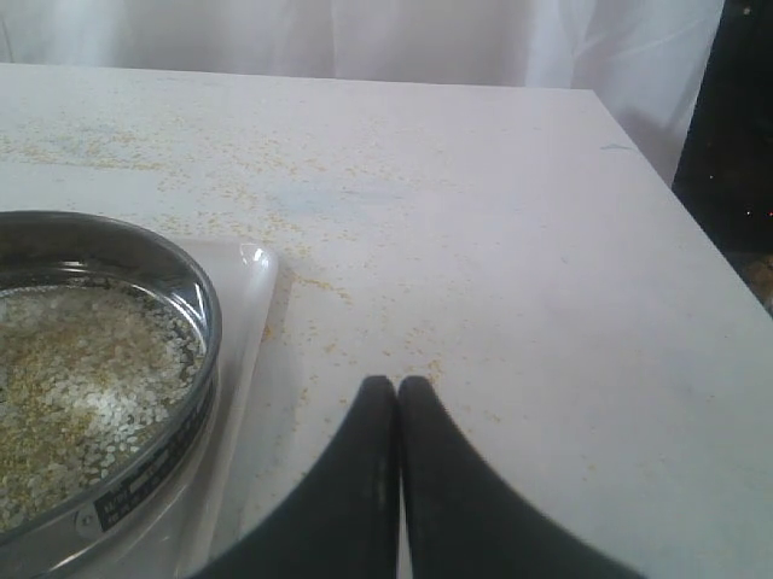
I'm aiming for the sieve: left or right from here?
=> Left.
Robot, how far forward along the tool axis is the sieve from your fingertips?
=> 0.236 metres.
